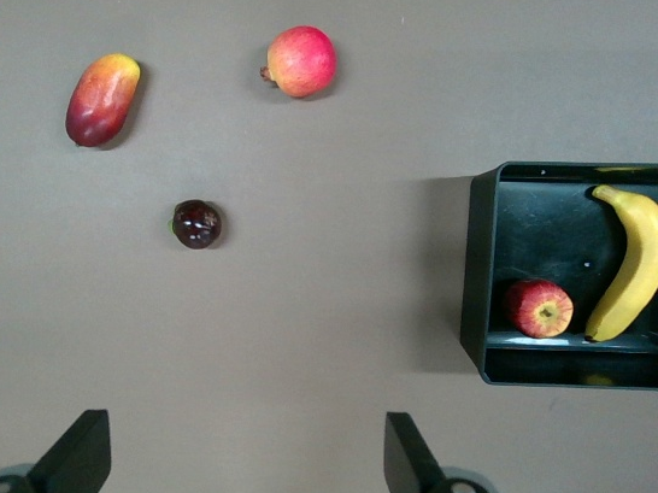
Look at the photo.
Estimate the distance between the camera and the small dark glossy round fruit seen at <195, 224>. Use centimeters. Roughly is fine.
56 cm.
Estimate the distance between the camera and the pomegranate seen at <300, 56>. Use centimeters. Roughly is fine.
51 cm.
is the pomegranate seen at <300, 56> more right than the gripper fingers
Yes.
